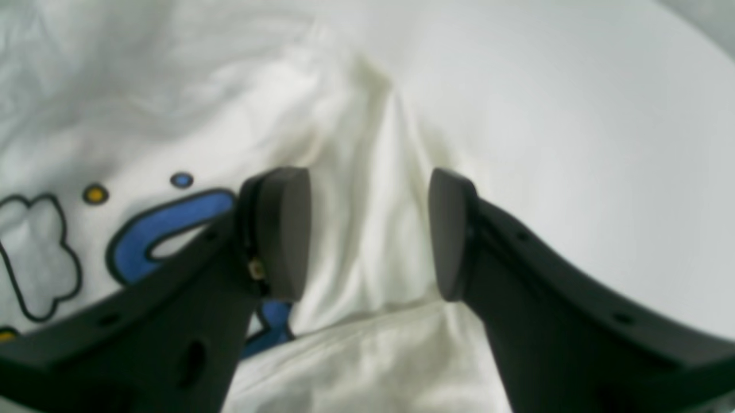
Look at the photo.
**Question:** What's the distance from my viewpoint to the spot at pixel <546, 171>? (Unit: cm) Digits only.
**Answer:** 21.1

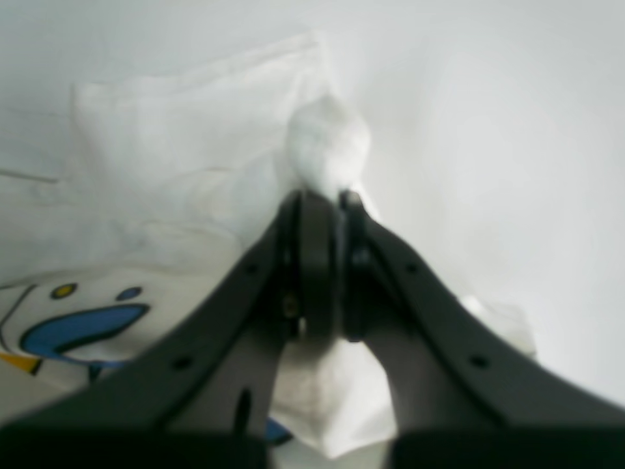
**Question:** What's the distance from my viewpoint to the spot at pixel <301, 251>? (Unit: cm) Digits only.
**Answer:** 9.1

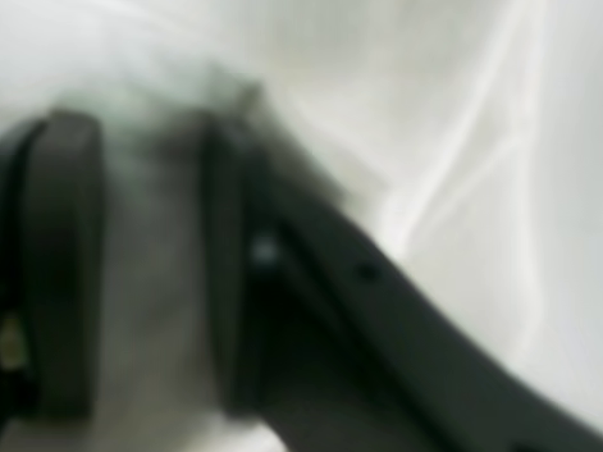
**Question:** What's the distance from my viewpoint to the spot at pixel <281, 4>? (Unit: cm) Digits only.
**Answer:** 11.7

